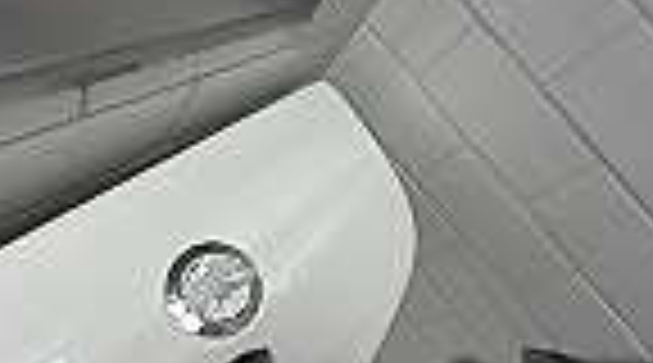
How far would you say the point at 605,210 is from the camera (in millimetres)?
375

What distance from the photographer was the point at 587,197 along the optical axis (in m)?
0.380

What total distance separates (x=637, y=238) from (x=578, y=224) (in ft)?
0.155

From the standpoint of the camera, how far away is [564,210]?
1.300 feet

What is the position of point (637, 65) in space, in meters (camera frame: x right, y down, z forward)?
(0.245, -0.091, 0.323)

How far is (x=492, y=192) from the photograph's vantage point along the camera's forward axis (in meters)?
0.434

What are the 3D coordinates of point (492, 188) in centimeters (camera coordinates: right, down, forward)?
(17.7, 0.7, 43.3)

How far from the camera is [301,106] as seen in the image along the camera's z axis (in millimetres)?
435

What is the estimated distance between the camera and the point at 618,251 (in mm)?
379

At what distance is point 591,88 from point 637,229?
5.32 inches

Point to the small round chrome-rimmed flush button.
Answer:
(219, 288)

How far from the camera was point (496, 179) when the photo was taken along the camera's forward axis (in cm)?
42.9

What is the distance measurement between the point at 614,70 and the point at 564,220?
0.474ft

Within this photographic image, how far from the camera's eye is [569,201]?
0.391 m
